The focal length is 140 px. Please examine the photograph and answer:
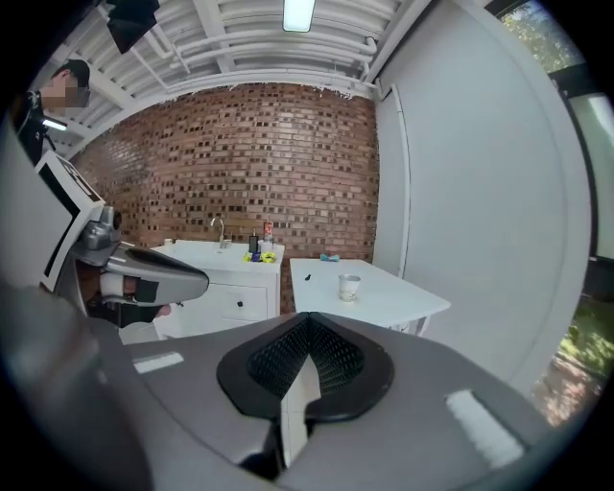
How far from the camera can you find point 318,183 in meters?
1.177

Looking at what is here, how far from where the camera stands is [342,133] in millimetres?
1141

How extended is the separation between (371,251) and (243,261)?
1.125 m

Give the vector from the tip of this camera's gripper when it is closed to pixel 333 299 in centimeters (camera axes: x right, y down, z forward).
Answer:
(9.5, 15.3, 38.2)

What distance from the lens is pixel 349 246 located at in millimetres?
1286

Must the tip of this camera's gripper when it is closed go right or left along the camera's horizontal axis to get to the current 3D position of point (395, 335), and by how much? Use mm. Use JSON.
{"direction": "right", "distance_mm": 56}

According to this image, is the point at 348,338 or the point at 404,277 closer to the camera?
the point at 348,338

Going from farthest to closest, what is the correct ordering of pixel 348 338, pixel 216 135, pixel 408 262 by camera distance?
pixel 216 135 > pixel 408 262 > pixel 348 338

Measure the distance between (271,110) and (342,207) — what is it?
1131 mm

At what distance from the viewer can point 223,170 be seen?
1.059 meters

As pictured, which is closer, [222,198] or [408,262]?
[408,262]

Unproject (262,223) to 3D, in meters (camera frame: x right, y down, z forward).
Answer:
(-0.385, -0.151, 1.163)

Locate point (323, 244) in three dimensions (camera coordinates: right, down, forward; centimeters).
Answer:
(13.3, 1.8, 125.2)

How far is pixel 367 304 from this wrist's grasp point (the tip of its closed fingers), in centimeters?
44.6

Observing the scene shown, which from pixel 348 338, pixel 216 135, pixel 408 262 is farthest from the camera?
pixel 216 135

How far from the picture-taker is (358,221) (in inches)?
49.73

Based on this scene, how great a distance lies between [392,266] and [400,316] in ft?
2.512

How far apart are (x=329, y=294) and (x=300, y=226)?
0.771 meters

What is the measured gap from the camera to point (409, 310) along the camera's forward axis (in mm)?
406

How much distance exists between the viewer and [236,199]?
43.62 inches

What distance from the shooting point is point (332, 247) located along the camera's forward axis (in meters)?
1.267

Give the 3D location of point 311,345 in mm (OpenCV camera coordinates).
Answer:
(2, 80, 97)

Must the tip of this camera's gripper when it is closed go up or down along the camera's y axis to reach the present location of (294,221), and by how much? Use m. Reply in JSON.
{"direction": "up", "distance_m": 0.229}

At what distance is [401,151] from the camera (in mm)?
902

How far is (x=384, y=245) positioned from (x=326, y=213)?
0.573 m

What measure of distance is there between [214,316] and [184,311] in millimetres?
223

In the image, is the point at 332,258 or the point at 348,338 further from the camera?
the point at 332,258
